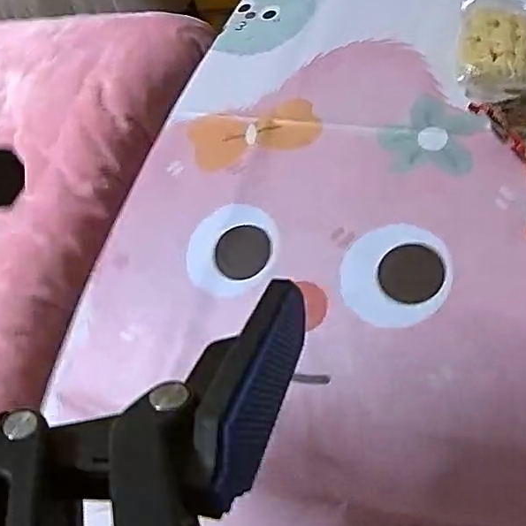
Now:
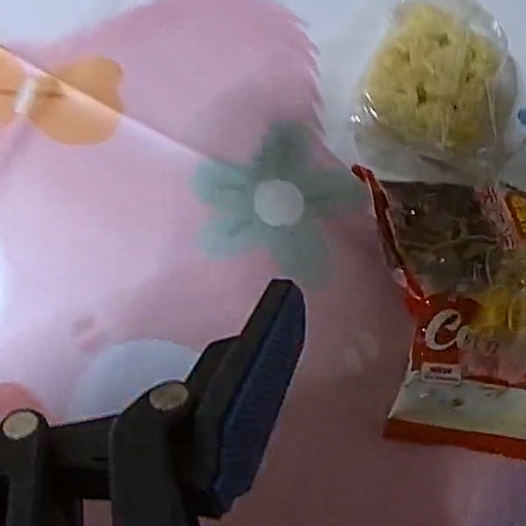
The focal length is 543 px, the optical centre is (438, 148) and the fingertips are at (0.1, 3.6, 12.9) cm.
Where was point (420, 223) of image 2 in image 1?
[513, 114]
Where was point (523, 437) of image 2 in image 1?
out of view
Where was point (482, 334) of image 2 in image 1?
out of view
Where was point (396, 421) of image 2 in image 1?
out of view
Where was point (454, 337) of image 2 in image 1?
out of view
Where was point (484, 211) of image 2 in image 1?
out of view
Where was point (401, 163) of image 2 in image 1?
[496, 92]
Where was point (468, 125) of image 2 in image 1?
[525, 61]
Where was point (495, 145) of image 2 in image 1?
out of view
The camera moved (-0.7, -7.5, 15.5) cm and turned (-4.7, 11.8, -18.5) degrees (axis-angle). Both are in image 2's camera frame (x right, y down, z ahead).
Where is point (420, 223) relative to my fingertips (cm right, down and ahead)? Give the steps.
In image 1: (513, 114)
Lens distortion: small
Without the rotation = (513, 114) rotated by (4.7, -11.8, 18.5) degrees = (417, 78)
Disparity in y = 78 − 223 = -145 px
Pixels from centre = 78 − 148 = -70 px
Depth = (focal length × move down − pixels from centre × move ahead) ÷ disparity = (543 × (-7.5) − (-70) × 15.5) ÷ (-145) = (-4072.5 − (-1085)) ÷ (-145) = -2987.5 ÷ (-145) = 20.6 cm
Right of the camera = (x − centre x) × depth ÷ focal length = (420 − 438) × 20.6 ÷ 543 = -0.7 cm
Down from the camera = (y − centre y) × depth ÷ focal length = (223 − 148) × 20.6 ÷ 543 = 2.8 cm
From the fingertips = (right, down, depth) − fingertips = (-0.7, 2.8, 20.6) − (0.1, 3.6, 12.9) = (-0.8, -0.8, 7.7) cm
Between the fingers? no
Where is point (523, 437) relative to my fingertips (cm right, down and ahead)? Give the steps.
In image 1: out of view, so can't triangulate
Estimated depth ≈ 19.0 cm
Right of the camera ≈ 3.3 cm
Down from the camera ≈ 11.3 cm
From the fingertips = (right, down, depth) − fingertips = (3.3, 11.3, 19.0) − (0.1, 3.6, 12.9) = (3.2, 7.7, 6.1) cm
Between the fingers? no
